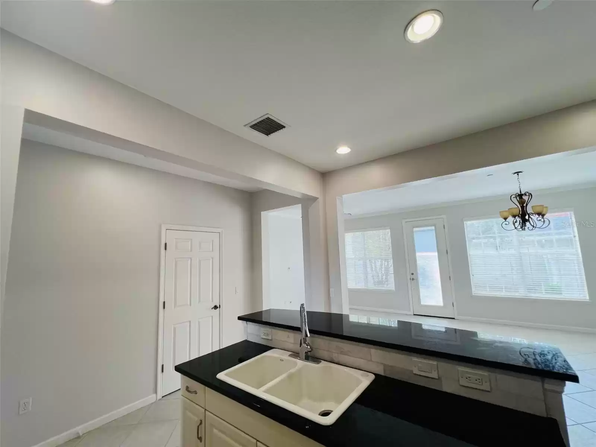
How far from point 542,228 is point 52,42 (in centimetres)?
690

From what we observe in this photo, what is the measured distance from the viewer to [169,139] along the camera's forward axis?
1.76 metres

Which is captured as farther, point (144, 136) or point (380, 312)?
point (380, 312)

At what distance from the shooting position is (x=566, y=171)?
3662 mm

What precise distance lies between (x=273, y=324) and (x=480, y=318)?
212 inches

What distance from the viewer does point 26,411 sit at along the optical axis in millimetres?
2070

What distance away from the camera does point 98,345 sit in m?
2.50

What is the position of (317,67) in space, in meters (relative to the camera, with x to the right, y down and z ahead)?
(0.11, -0.91, 1.46)

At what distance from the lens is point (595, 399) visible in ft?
8.23

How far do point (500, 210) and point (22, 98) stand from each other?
263 inches

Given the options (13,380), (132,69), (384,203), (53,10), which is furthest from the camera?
(384,203)

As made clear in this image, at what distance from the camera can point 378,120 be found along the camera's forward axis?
2070mm

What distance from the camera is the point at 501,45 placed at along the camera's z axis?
1.35 metres

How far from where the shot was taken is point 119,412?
257 cm

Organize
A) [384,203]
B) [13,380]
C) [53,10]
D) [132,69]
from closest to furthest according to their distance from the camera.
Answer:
[53,10], [132,69], [13,380], [384,203]

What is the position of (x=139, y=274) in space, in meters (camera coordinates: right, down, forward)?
(-1.81, 0.59, 2.87)

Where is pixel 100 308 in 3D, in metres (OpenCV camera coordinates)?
(-2.00, 0.86, 2.54)

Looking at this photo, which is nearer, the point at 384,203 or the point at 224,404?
the point at 224,404

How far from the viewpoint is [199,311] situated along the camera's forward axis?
341 cm

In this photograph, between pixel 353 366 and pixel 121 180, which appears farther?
pixel 121 180

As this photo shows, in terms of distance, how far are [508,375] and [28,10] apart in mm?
2579

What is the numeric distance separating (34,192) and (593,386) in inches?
235

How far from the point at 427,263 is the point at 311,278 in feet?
13.3
